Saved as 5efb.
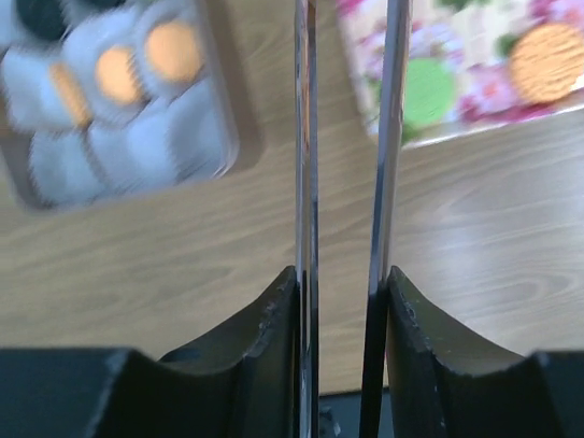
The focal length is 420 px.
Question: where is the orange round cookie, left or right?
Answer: right

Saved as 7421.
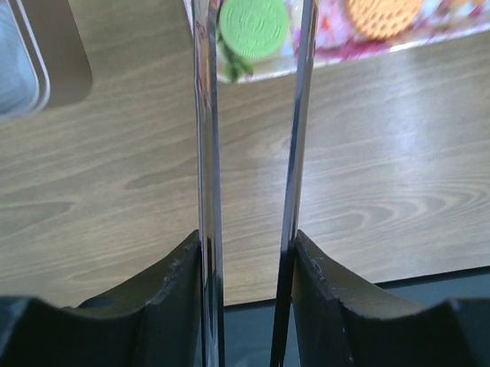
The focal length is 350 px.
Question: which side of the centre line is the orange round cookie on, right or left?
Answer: right

